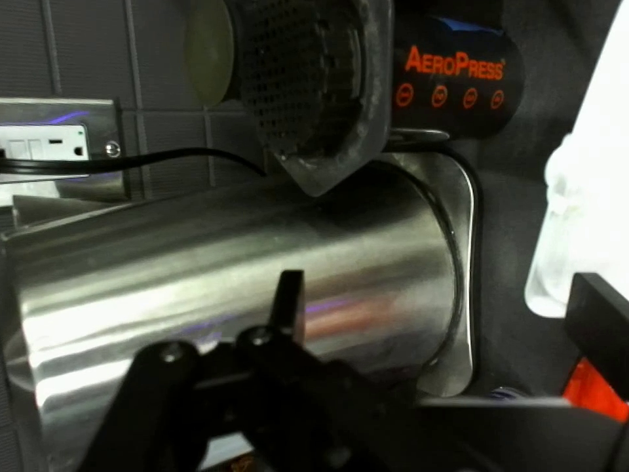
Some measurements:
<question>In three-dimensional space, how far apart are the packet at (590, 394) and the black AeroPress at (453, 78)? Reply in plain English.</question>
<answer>Between the packet at (590, 394) and the black AeroPress at (453, 78), the distance is 15.5 centimetres.</answer>
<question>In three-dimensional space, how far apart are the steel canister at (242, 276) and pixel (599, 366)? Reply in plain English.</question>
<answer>Between the steel canister at (242, 276) and pixel (599, 366), the distance is 15.7 centimetres.</answer>
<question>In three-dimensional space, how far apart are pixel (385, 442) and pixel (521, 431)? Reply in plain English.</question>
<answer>Between pixel (385, 442) and pixel (521, 431), the distance is 2.8 centimetres.</answer>
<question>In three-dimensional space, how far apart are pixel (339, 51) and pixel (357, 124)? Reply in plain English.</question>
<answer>Between pixel (339, 51) and pixel (357, 124), the distance is 2.9 centimetres.</answer>
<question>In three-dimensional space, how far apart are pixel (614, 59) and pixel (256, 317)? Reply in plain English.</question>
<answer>Between pixel (614, 59) and pixel (256, 317), the distance is 17.9 centimetres.</answer>
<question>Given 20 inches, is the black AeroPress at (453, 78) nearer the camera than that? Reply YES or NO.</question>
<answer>YES</answer>
